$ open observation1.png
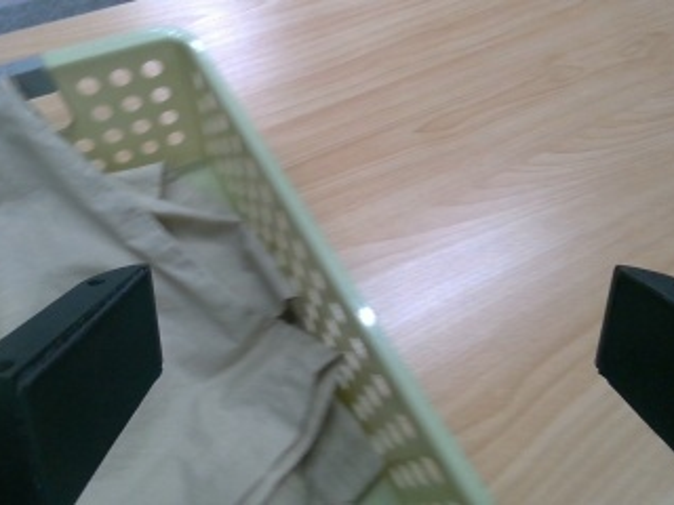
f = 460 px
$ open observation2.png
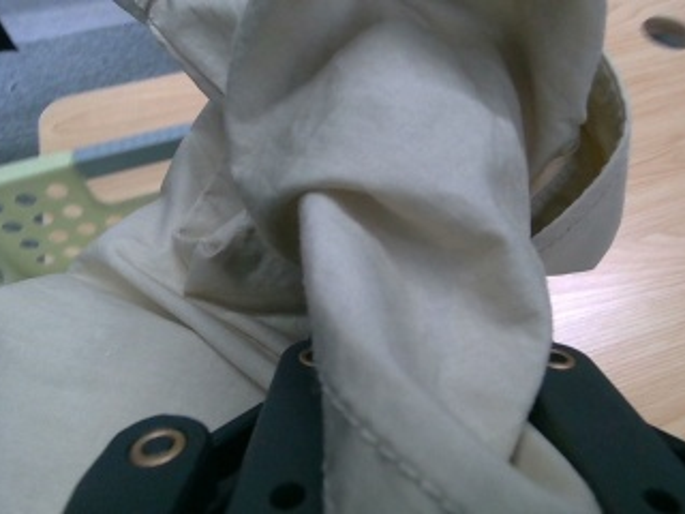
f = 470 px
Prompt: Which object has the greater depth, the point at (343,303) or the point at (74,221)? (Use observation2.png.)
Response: the point at (74,221)

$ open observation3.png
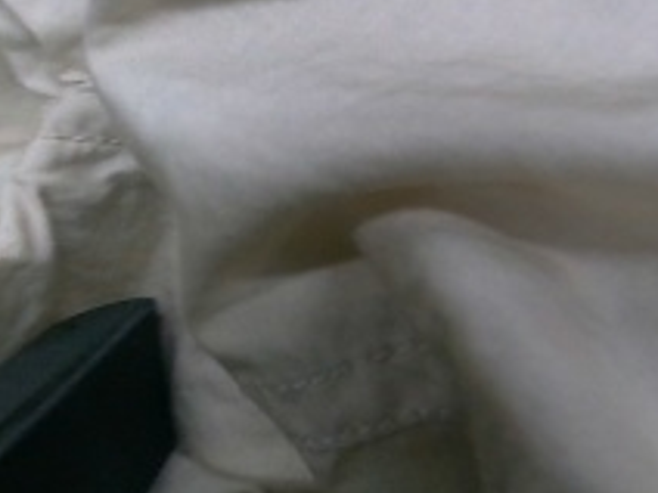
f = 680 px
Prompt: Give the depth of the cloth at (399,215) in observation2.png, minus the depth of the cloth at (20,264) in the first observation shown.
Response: -146 mm

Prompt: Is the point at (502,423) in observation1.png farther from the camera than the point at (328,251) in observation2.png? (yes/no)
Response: yes

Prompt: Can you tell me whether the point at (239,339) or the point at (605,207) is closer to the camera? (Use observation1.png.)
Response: the point at (239,339)

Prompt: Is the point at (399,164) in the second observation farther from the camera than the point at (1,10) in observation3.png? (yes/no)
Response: no

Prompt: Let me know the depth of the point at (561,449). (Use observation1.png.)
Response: approx. 218 mm

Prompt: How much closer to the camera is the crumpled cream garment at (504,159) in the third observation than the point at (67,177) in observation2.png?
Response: 172 mm

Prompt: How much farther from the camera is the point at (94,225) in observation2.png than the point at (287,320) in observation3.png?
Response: 188 mm

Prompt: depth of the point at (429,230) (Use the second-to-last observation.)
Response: approx. 74 mm

